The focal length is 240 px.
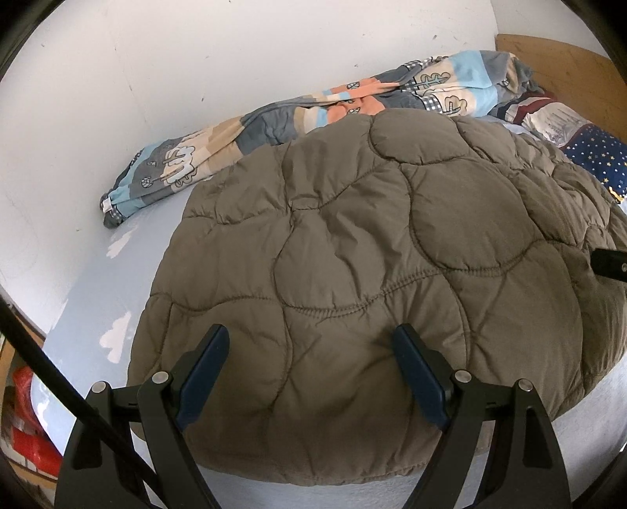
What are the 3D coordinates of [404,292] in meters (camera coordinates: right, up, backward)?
(0.045, -0.015, -0.111)

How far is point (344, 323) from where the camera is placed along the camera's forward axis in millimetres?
114

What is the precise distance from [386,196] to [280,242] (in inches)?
3.11

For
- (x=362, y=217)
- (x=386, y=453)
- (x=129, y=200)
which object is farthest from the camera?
(x=129, y=200)

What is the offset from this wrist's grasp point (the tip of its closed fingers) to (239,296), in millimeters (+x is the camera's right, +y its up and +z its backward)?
(-46, 13, -18)

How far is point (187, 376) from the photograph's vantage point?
7.2 centimetres

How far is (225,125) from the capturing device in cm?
71.1

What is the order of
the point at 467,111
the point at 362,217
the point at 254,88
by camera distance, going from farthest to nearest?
the point at 254,88
the point at 467,111
the point at 362,217

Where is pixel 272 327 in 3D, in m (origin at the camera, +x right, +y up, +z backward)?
(-0.021, -0.036, -0.129)

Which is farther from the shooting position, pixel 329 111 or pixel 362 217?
pixel 329 111

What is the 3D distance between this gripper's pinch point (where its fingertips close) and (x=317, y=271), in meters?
0.03

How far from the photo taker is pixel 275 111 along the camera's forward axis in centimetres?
59.6

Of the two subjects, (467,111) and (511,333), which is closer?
(511,333)

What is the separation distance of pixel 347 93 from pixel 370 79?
0.501ft

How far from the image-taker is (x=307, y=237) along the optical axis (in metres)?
0.16

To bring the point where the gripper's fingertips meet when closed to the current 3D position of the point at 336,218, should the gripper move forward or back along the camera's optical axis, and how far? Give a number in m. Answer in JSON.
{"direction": "forward", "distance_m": 0.028}

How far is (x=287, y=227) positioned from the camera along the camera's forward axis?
0.18 m

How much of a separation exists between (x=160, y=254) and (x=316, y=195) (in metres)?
0.38

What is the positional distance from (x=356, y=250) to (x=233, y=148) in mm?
643

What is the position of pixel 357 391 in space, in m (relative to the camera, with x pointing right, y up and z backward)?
(0.021, -0.058, -0.095)

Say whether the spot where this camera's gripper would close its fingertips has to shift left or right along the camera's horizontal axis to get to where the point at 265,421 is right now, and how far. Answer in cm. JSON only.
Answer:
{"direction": "left", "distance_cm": 2.3}

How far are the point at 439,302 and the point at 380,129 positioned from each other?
6.16 inches

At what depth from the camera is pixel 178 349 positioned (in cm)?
13.5

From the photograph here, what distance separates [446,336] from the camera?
0.301 feet

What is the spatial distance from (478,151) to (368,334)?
0.19m

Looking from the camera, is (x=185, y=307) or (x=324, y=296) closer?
(x=324, y=296)

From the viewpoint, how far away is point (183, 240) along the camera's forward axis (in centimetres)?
21.2
